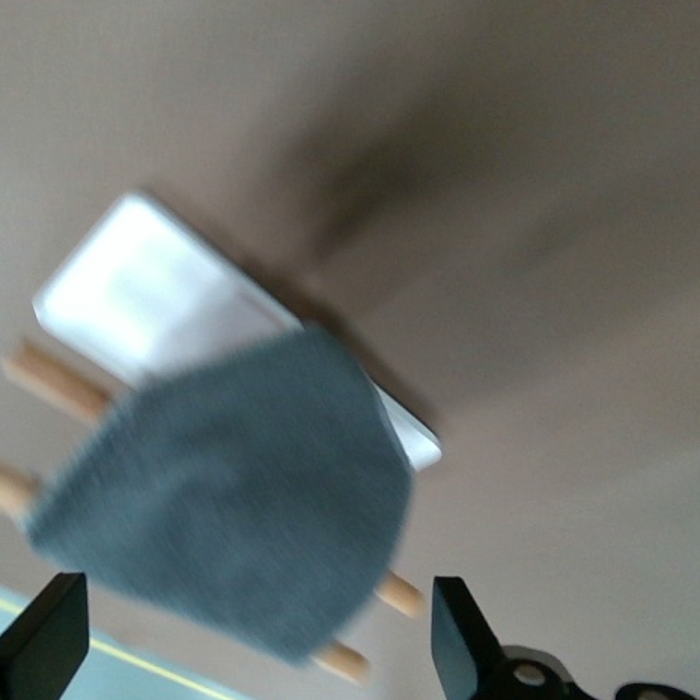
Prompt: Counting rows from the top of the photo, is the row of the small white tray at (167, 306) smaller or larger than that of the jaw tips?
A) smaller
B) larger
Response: A

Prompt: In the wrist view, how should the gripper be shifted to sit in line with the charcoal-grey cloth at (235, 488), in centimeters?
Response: Left by 1.7 cm, up by 0.3 cm.

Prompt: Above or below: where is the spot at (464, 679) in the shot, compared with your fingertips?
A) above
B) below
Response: B

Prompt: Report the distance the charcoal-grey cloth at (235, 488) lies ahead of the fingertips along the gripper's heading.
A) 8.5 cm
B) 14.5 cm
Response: A

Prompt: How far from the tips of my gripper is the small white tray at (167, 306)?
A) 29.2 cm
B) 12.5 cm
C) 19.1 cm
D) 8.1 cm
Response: C

